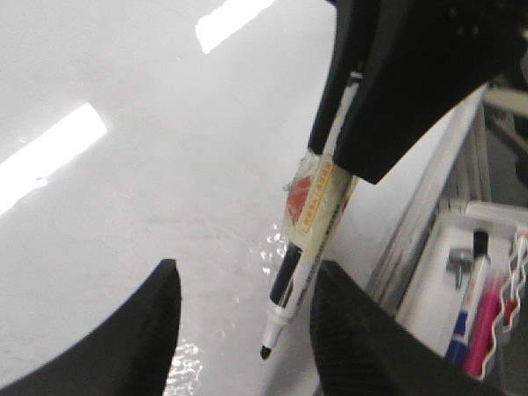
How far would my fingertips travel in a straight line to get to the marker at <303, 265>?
roughly 0.067 metres
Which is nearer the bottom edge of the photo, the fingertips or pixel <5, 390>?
pixel <5, 390>
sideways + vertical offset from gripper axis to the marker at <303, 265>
0.025 metres right; 0.029 metres down
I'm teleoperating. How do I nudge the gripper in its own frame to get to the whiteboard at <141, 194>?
0.060 metres left; 0.034 metres down; 0.139 metres forward
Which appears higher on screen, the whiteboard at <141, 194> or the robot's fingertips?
the whiteboard at <141, 194>
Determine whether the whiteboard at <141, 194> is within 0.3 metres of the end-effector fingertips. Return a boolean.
true
